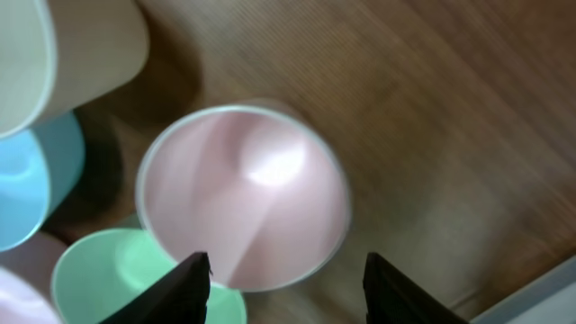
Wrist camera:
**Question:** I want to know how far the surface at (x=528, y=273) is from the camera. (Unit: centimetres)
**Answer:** Roughly 21.3 centimetres.

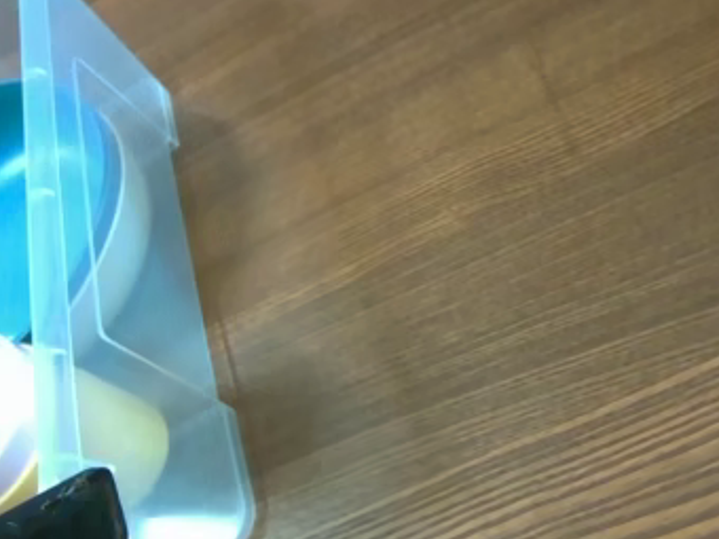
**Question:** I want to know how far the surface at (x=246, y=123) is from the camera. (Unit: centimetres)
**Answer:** Roughly 47.5 centimetres.

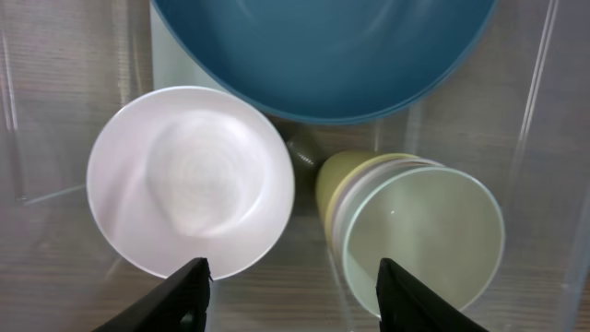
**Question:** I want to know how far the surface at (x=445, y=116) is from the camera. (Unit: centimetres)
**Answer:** Roughly 25.7 centimetres.

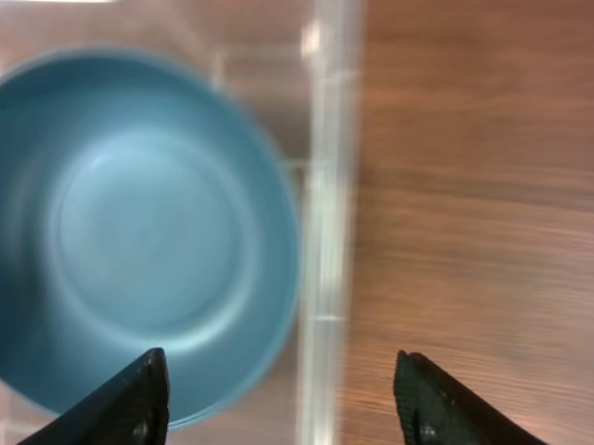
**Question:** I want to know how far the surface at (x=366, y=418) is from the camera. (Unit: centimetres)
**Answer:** Roughly 27.3 centimetres.

